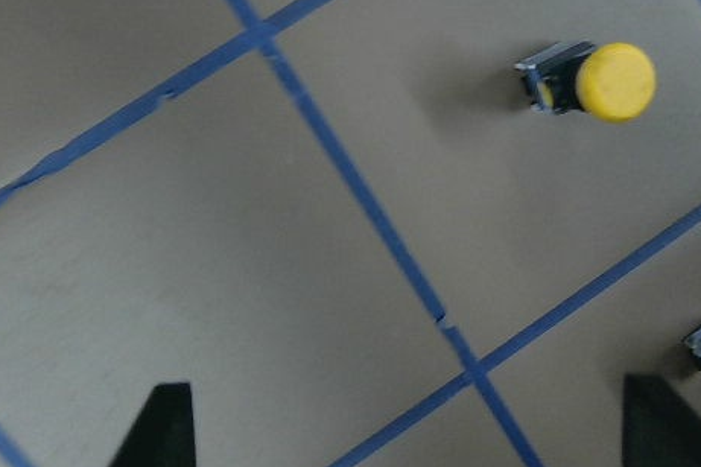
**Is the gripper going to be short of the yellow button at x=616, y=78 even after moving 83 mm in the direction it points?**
Yes

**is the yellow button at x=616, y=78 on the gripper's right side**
Yes

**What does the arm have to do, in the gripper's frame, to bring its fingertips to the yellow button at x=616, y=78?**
112 mm right, 67 mm up and 181 mm forward

